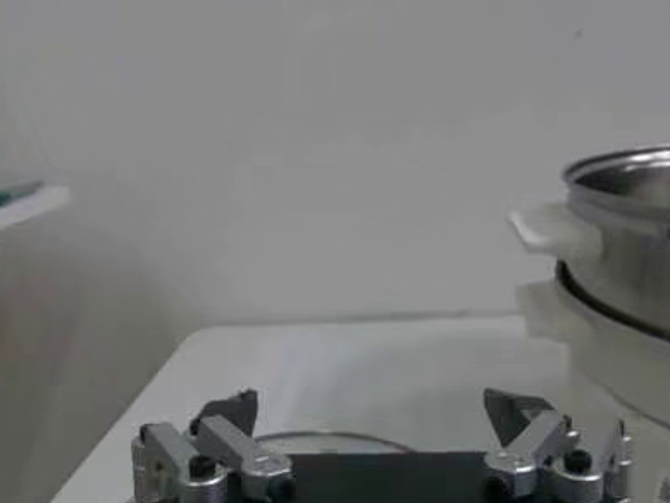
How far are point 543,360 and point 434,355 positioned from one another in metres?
0.11

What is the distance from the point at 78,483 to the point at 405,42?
21.46 inches

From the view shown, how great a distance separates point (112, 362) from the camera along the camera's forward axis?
0.80 m

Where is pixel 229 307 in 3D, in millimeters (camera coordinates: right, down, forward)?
(-140, 75, 755)

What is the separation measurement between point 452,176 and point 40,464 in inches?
29.48

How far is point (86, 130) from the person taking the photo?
0.71 metres

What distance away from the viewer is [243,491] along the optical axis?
16.2cm

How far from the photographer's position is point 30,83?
2.313 feet

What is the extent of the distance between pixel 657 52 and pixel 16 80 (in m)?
0.75

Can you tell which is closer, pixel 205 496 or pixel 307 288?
pixel 205 496

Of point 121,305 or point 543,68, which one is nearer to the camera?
point 543,68

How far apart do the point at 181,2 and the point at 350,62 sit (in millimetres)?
206

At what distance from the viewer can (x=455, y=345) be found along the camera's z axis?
63.9cm

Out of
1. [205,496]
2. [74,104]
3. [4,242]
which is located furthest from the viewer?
[4,242]

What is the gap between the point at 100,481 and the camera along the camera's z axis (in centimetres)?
46.5

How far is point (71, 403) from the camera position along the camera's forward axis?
2.711ft

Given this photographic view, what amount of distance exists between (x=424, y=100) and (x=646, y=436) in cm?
43.6

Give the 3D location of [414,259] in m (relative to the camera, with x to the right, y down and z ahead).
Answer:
(0.099, 0.010, 0.706)

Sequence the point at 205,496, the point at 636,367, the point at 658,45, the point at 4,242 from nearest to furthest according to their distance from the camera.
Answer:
the point at 205,496 → the point at 636,367 → the point at 658,45 → the point at 4,242

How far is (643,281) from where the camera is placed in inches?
12.22

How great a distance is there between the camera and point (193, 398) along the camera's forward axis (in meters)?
0.58

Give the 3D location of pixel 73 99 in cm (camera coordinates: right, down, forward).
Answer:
(-32.3, -18.7, 70.4)

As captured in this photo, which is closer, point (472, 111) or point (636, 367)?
point (636, 367)
